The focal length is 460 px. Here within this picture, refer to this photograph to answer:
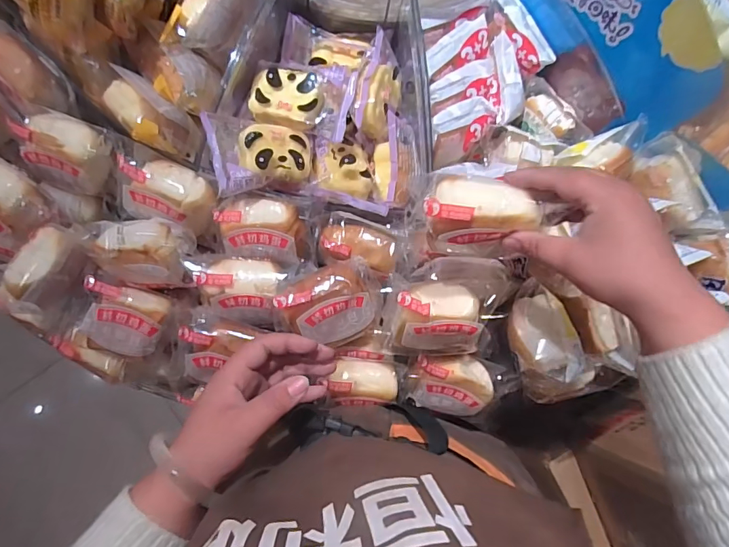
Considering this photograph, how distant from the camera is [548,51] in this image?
535 mm

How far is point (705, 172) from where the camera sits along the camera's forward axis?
0.487 meters

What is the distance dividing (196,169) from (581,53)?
0.456 metres

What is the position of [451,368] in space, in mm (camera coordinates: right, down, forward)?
(95, 105, 501)

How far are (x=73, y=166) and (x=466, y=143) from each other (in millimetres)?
429

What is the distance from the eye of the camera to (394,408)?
0.484 metres

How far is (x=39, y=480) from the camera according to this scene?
127.6 centimetres

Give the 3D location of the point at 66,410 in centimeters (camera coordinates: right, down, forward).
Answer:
(-85.9, 39.5, 131.7)

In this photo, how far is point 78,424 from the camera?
132.4 cm

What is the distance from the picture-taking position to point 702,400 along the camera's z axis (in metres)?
0.294

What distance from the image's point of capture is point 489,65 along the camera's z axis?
21.38 inches

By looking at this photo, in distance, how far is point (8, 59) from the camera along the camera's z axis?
46.9 centimetres

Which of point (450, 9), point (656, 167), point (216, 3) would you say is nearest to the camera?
point (216, 3)

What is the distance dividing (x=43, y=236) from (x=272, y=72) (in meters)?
0.293

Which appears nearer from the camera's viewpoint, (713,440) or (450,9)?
(713,440)

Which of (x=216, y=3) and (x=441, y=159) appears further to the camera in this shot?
(x=441, y=159)

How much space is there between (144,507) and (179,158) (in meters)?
0.335

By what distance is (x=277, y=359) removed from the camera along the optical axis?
397mm

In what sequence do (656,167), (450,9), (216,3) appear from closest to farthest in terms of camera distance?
(216,3) < (656,167) < (450,9)

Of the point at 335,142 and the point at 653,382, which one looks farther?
the point at 335,142

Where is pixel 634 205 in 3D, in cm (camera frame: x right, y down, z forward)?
(18.6, -4.6, 31.4)

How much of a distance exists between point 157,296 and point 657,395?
1.563 ft

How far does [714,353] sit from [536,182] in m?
0.162
